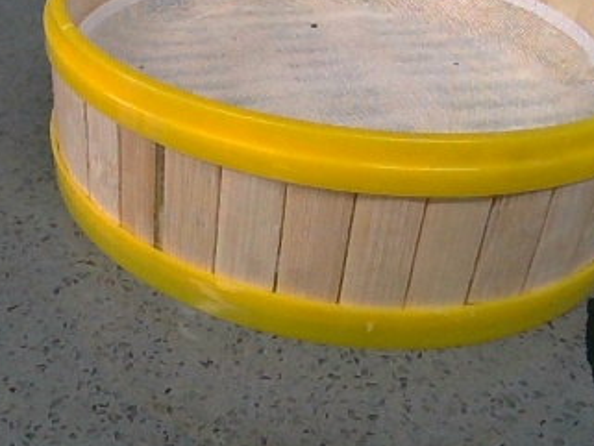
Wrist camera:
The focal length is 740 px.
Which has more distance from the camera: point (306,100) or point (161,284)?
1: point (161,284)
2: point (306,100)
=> 2
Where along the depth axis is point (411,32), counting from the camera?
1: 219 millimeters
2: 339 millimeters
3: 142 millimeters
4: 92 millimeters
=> 2
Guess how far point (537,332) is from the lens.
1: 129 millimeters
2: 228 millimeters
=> 2
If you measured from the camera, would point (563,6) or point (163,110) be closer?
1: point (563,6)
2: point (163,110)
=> 2
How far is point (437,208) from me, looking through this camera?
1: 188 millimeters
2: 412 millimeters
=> 1
